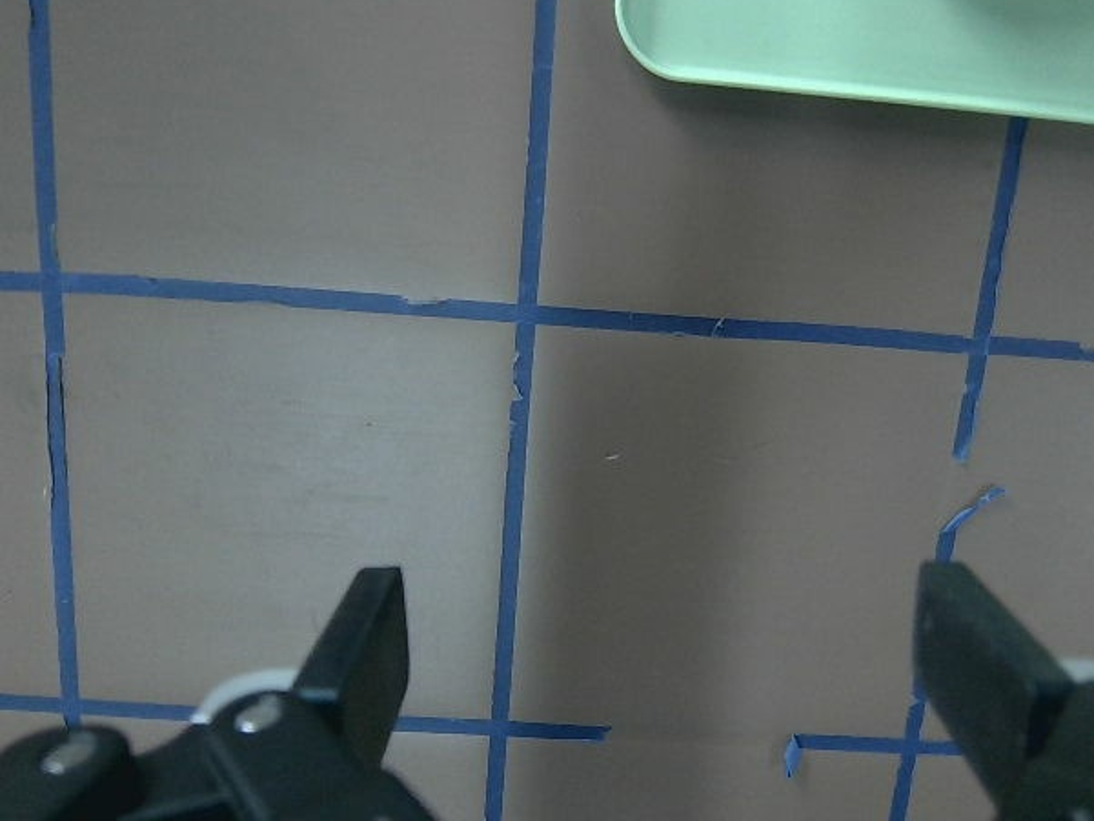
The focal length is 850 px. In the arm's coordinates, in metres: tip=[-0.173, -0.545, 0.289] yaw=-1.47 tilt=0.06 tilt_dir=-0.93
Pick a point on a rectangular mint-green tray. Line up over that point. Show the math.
Rectangular mint-green tray: at (943, 28)
Spot straight below the gripper: (601, 361)
Offset right in the image ≈ 0.167 m
Offset up in the image ≈ 0.161 m
Image right, in the arm's axes = (cos(yaw), sin(yaw)) = (cos(-1.47), sin(-1.47)) = (0.101, -0.995)
Image up, in the arm's axes = (-sin(yaw), cos(yaw)) = (0.995, 0.101)
Move = offset right × image right + offset up × image up = 0.167 × (0.101, -0.995) + 0.161 × (0.995, 0.101) = (0.177, -0.150) m
New position = tip + move = (-0.173, -0.545) + (0.177, -0.150) = (0.004, -0.695) m
Distance to move = √(0.177² + (-0.150)²) = 0.232 m
Already lined up (within 0.02 m)? 0.232 ≥ 0.02, so no
